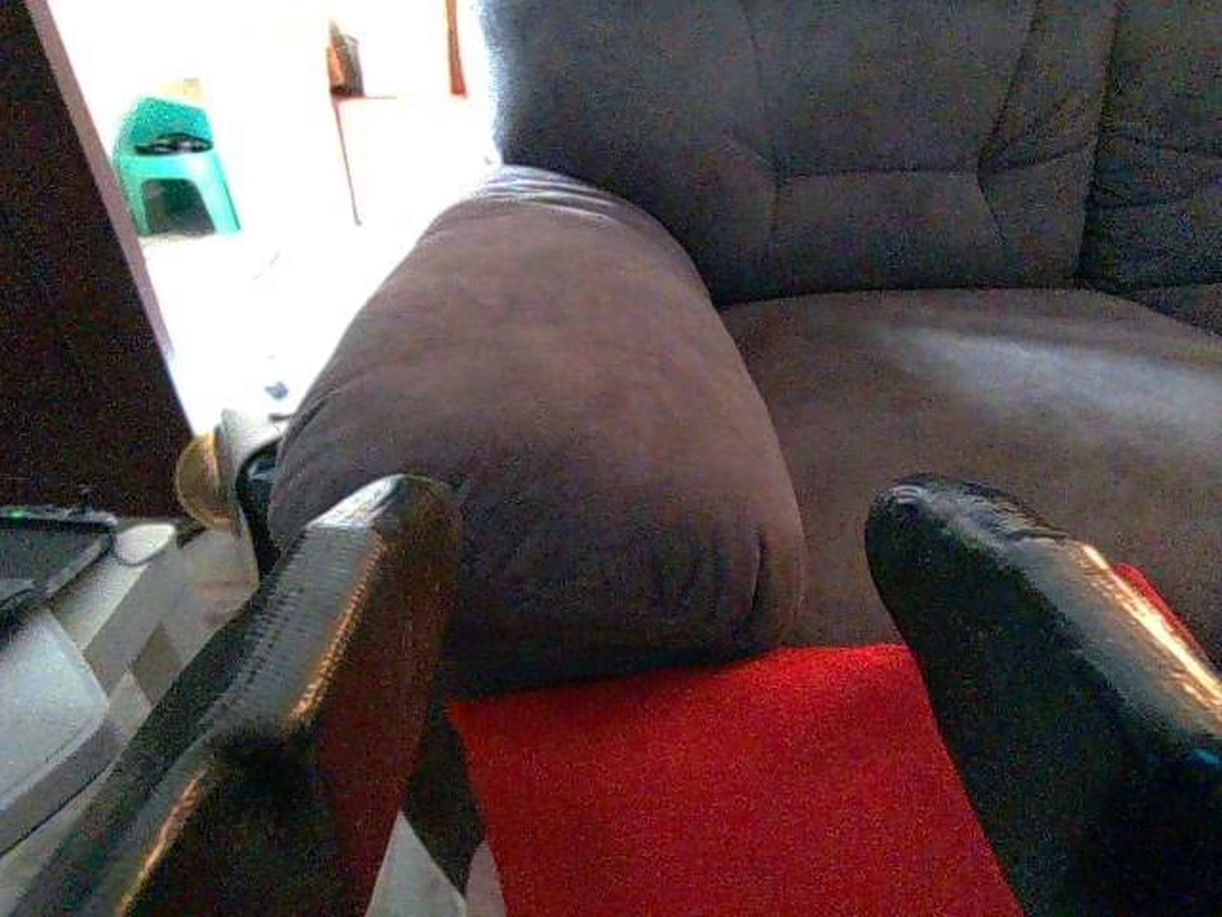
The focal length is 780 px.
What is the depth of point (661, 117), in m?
0.76
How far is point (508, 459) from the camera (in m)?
0.33
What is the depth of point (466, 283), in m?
0.45
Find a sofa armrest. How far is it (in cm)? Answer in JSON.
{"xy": [545, 363], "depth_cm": 36.8}
